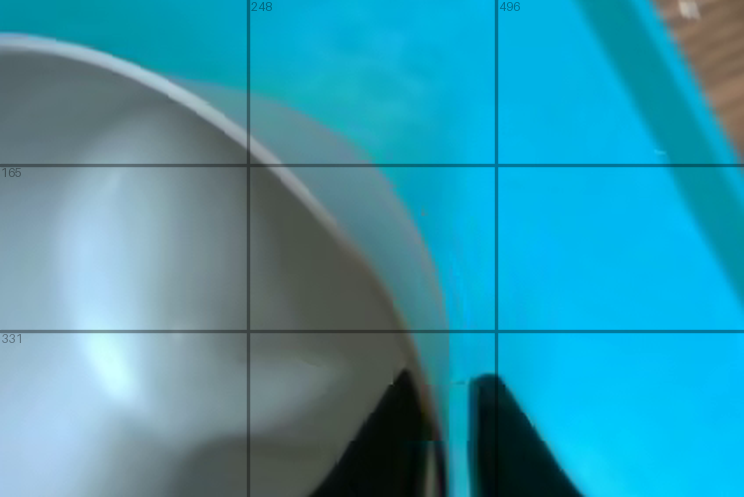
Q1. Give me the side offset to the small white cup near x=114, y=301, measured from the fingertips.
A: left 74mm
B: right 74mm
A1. A: left 74mm

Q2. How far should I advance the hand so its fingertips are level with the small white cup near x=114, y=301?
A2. 32mm

